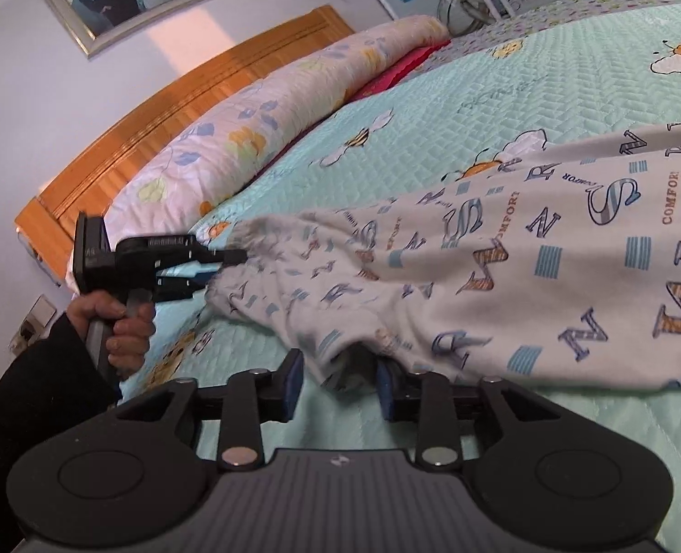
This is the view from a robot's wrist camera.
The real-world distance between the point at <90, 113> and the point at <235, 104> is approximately 28.8 inches.
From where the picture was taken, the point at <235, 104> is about 29.8 inches away.
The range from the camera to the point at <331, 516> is 1.7 inches.
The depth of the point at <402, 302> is 6.2 inches.
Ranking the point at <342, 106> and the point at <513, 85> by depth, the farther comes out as the point at <342, 106>.
